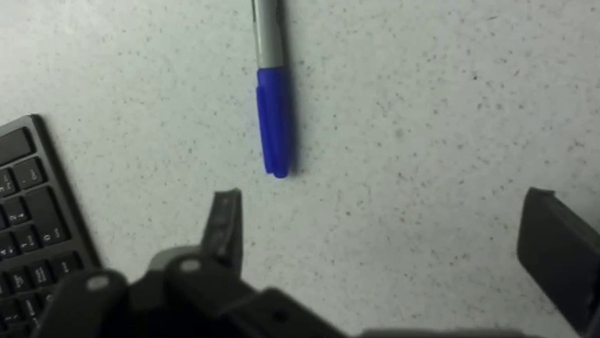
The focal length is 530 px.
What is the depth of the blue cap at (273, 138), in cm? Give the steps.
Real span ≈ 5.0 cm
Edges: (270, 68), (276, 177)
Apparent span = sqrt((276 - 270)^2 + (177 - 68)^2) = 109 px
Depth = focal length * real span / apparent span = 530 * 5.0 / 109 = 24.3 cm
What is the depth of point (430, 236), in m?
0.23
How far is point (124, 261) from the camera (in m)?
0.31
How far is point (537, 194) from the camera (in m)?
0.15
